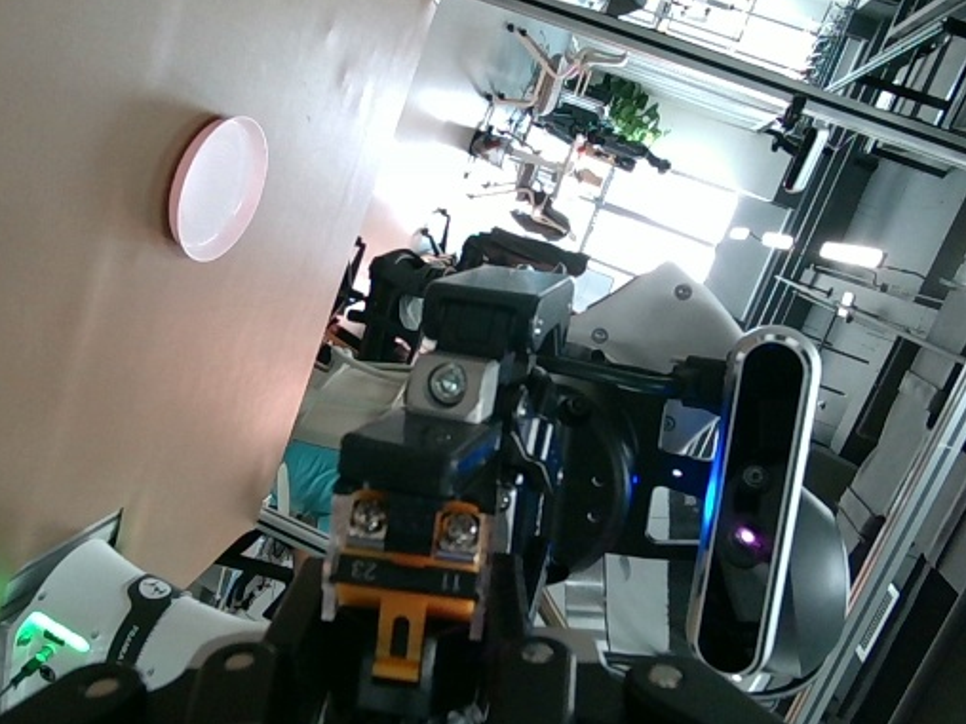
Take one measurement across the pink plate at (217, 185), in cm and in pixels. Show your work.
True size ≈ 17.9 cm
Edge pixels: (192, 259), (240, 117)
Apparent size = √((240 - 192)² + (259 - 117)²) = 150 px
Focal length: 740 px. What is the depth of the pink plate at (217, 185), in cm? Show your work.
Distance from the camera = focal length · true size / apparent size = 740 · 17.9 / 150 = 88.3 cm
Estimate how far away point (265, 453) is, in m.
1.433
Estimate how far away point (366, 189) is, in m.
1.410
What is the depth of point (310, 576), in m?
0.149
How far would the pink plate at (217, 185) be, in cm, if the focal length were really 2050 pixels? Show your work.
Distance from the camera = focal length · true size / apparent size = 2050 · 17.9 / 150 = 244.6 cm
